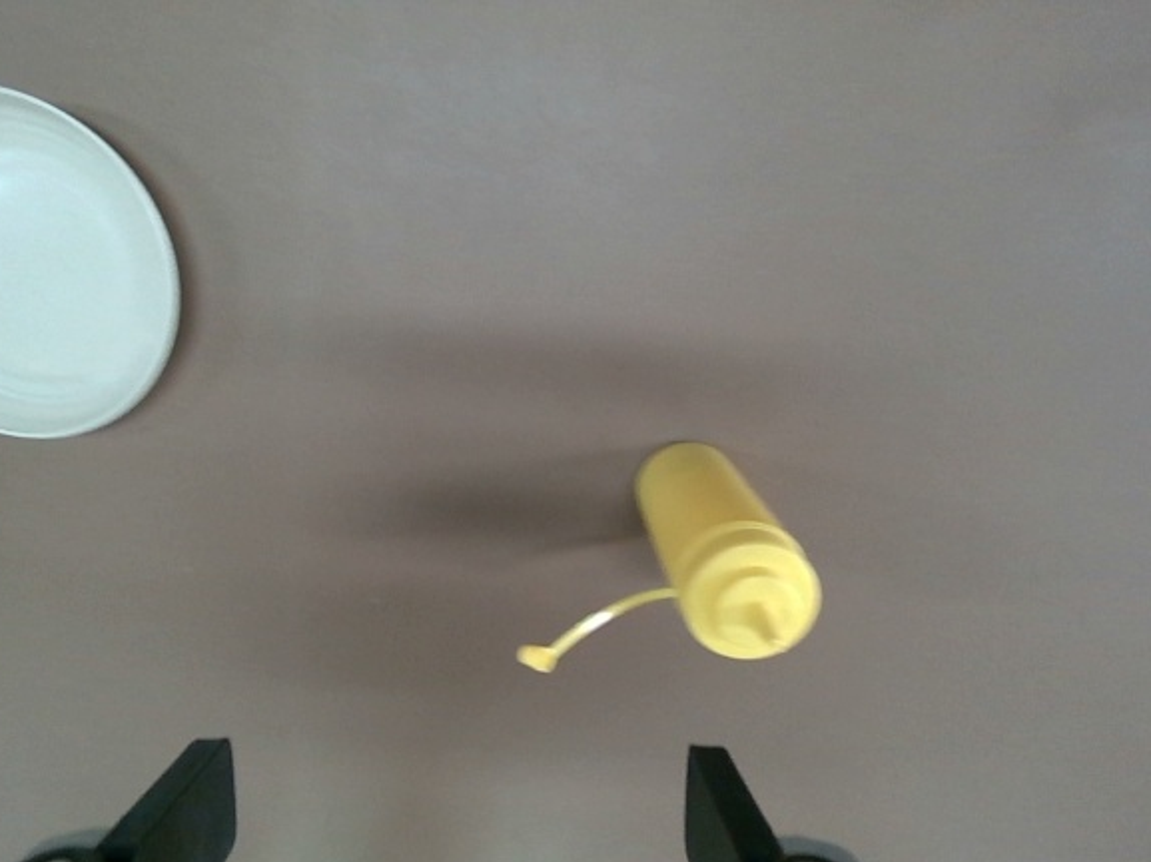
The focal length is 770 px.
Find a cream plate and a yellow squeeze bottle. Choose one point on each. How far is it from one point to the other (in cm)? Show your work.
Cream plate: pixel (26, 284), depth ≈ 46.9 cm
Yellow squeeze bottle: pixel (741, 577), depth ≈ 35.0 cm
Gap in the image plane ≈ 43.4 cm
Depth gap = 46.9 − 35.0 = 11.9 cm
Distance = √(gap in the image plane² + depth gap²) = √(43.4² + 11.9²) = 45.0 cm
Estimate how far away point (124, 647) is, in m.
0.556
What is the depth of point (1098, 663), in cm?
55.3
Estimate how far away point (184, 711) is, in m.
0.573
